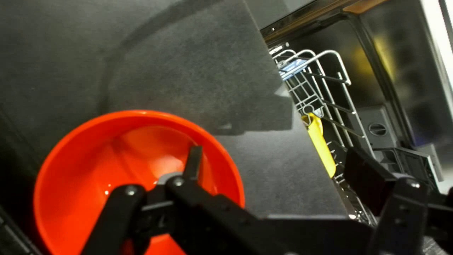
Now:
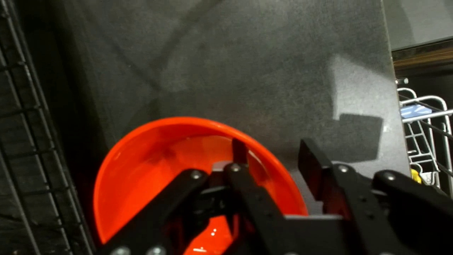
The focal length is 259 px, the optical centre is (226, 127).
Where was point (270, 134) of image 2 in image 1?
[187, 110]
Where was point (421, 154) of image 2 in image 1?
[309, 96]
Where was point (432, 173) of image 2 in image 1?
[320, 107]
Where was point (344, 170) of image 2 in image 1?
on the gripper
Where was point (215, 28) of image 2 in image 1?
[108, 31]
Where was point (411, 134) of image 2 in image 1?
[299, 84]
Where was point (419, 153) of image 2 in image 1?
[308, 96]
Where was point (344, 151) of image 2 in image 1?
[247, 105]
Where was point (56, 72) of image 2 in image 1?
out of view
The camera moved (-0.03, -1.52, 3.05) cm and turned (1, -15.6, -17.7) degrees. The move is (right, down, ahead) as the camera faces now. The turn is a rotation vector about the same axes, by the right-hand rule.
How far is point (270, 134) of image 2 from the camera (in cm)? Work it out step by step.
In image 1: (187, 110)
Lens distortion: small
With the camera's turn undone = (187, 110) rotated by (-1, 15.6, 17.7) degrees = (263, 114)
Shift in y = 114 - 134 = -20 px
Pixels from centre = 114 - 127 = -13 px
Depth = (focal length * move down - pixels from centre * move ahead) / shift = (259 * (-1.52) - (-13) * 3.05) / (-20) = (-393.68 - (-39.65)) / (-20) = -354.03 / (-20) = 17.7 cm
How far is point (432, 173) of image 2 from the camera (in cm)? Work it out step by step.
In image 1: (320, 107)
Lens distortion: small
With the camera's turn undone = (320, 107) rotated by (-1, 15.6, 17.7) degrees = (411, 155)
Shift in x = 411 - 432 = -21 px
Pixels from centre = 411 - 226 = 185 px
Depth = (focal length * move right - pixels from centre * move ahead) / shift = (259 * (-0.03) - 185 * 3.05) / (-21) = (-7.77 - 564.25) / (-21) = -572.02 / (-21) = 27.2 cm
